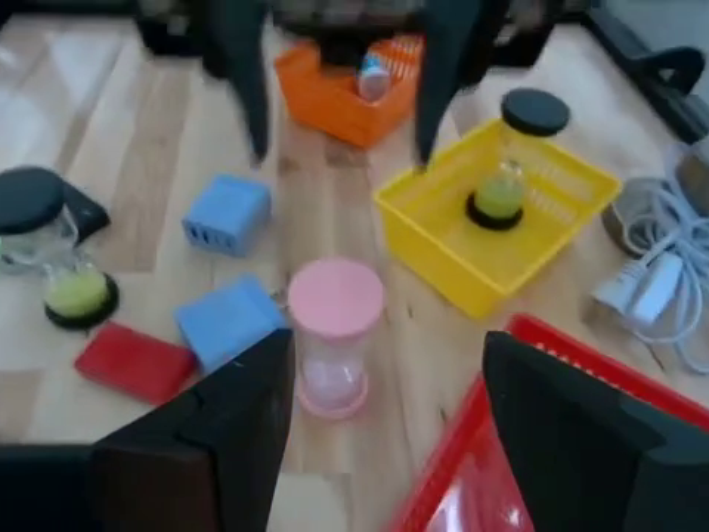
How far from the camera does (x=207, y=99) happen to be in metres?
0.482

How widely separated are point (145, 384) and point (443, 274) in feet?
0.643

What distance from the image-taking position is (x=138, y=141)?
43.3cm

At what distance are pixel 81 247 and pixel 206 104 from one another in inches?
7.95

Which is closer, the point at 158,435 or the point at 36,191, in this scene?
the point at 158,435

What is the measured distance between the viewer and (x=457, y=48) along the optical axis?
17.4 cm

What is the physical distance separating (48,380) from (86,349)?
3.1cm

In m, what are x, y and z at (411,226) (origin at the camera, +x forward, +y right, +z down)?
(0.310, 0.037, -0.025)

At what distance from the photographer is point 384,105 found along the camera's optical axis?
1.354 ft

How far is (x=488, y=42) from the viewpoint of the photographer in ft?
0.645

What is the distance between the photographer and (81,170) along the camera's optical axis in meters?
0.402

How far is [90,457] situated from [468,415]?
225 millimetres

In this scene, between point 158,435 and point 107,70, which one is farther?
point 107,70

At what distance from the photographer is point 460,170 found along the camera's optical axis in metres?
0.382

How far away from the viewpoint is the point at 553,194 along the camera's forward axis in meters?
0.377

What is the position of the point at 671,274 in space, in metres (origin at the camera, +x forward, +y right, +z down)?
(0.326, 0.214, 0.006)

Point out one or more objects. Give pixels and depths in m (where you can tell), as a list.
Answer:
- yellow-sand hourglass (499,194): 0.372 m
- yellow basket (474,265)

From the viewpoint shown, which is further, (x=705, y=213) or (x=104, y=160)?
(x=104, y=160)
